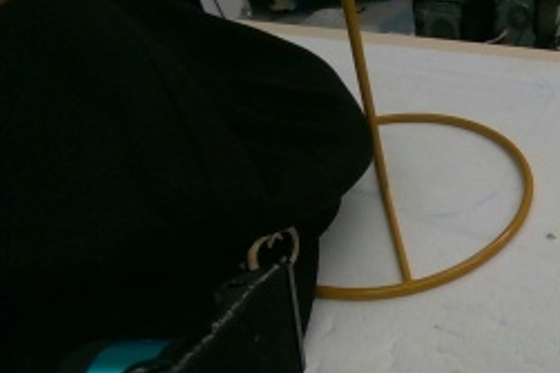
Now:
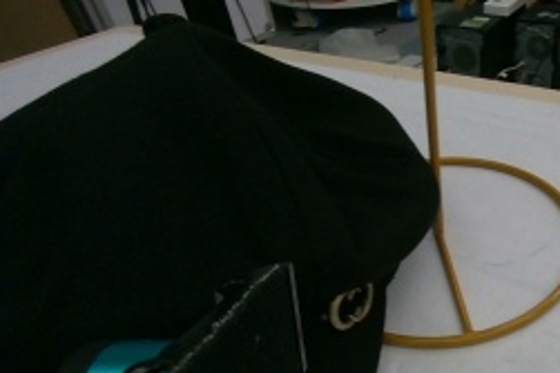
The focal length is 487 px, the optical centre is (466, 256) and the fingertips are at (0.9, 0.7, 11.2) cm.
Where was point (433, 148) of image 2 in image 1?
[366, 93]
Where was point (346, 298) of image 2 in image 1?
[266, 244]
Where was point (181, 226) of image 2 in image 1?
[67, 169]
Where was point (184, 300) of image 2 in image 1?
[66, 246]
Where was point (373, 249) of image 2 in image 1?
[290, 190]
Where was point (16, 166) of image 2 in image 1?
out of view
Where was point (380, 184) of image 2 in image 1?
[304, 129]
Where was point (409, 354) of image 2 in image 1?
[345, 306]
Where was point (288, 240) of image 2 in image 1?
[184, 178]
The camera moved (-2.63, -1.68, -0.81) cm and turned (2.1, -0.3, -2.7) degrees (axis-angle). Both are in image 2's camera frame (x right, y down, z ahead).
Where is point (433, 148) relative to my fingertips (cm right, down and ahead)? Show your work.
Same point in image 1: (366, 93)
Lens distortion: small
With the camera's turn undone = (366, 93) rotated by (-2.1, 0.3, 2.7) degrees = (377, 108)
Shift in x = 377 − 433 = -56 px
Pixels from centre = 377 − 466 = -89 px
Depth = (focal length × move right − pixels from centre × move ahead) ÷ shift = (487 × (-2.63) − (-89) × (-0.81)) ÷ (-56) = (-1280.81 − 72.09) ÷ (-56) = -1352.9 ÷ (-56) = 24.2 cm
Right of the camera = (x − centre x) × depth ÷ focal length = (433 − 466) × 24.2 ÷ 487 = -1.6 cm
Down from the camera = (y − centre y) × depth ÷ focal length = (148 − 256) × 24.2 ÷ 487 = -5.4 cm
Offset = (right, down, depth) − fingertips = (-1.6, -5.4, 24.2) − (0.9, 0.7, 11.2) = (-2.5, -6.1, 13.0) cm
Would the fingertips close on that exact spot? no
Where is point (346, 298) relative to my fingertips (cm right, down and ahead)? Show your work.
Same point in image 1: (266, 244)
Lens distortion: small
With the camera's turn undone = (266, 244) rotated by (-2.1, 0.3, 2.7) degrees = (269, 253)
Shift in x = 269 − 346 = -77 px
Pixels from centre = 269 − 466 = -197 px
Depth = (focal length × move right − pixels from centre × move ahead) ÷ shift = (487 × (-2.63) − (-197) × (-0.81)) ÷ (-77) = (-1280.81 − 159.57) ÷ (-77) = -1440.38 ÷ (-77) = 18.7 cm
Right of the camera = (x − centre x) × depth ÷ focal length = (346 − 466) × 18.7 ÷ 487 = -4.6 cm
Down from the camera = (y − centre y) × depth ÷ focal length = (298 − 256) × 18.7 ÷ 487 = 1.6 cm
Offset = (right, down, depth) − fingertips = (-4.6, 1.6, 18.7) − (0.9, 0.7, 11.2) = (-5.5, 0.9, 7.5) cm
Would the fingertips close on that exact spot? no
